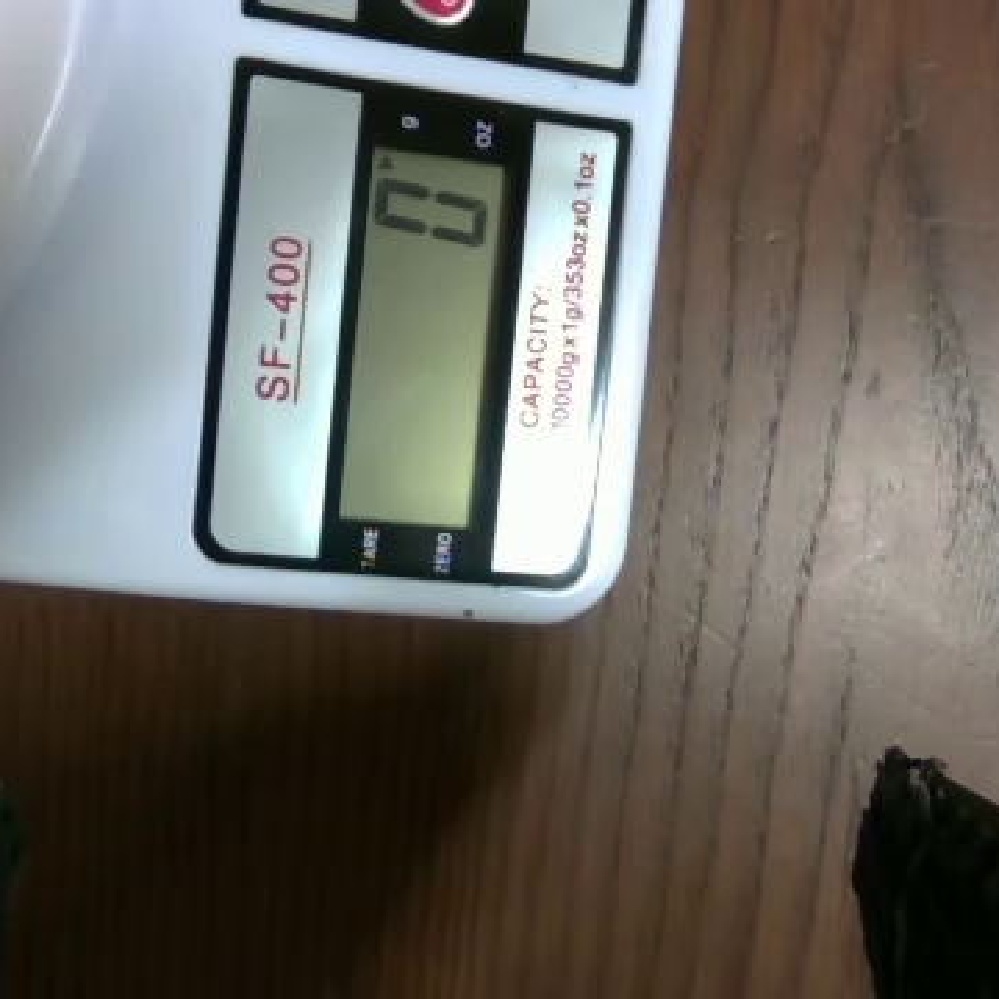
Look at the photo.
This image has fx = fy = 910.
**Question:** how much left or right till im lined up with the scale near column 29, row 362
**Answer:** 5.5 centimetres to the left

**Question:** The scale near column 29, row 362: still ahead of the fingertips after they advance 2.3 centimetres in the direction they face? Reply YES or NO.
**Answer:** YES

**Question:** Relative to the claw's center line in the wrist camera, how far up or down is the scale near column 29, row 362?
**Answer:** 3.6 centimetres up

